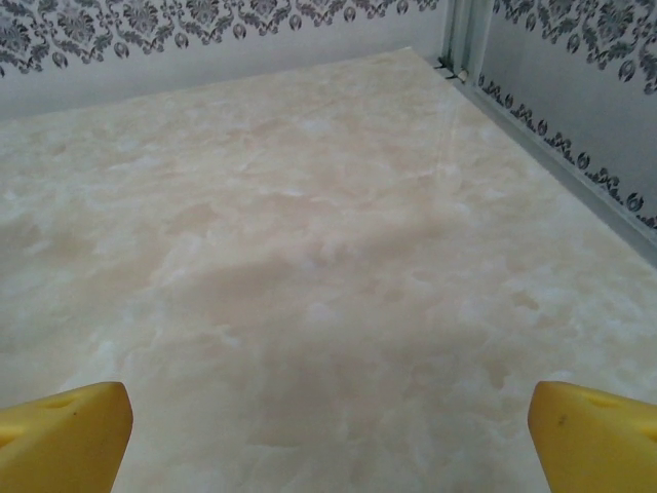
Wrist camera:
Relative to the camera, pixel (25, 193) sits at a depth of 12.4 inches.
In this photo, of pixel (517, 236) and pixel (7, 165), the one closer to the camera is pixel (517, 236).
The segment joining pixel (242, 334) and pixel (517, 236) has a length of 6.8 inches.
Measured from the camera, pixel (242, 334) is 8.4 inches away.
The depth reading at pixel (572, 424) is 3.1 inches.
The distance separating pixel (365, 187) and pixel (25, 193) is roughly 10.5 inches.
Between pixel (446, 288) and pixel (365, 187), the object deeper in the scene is pixel (365, 187).
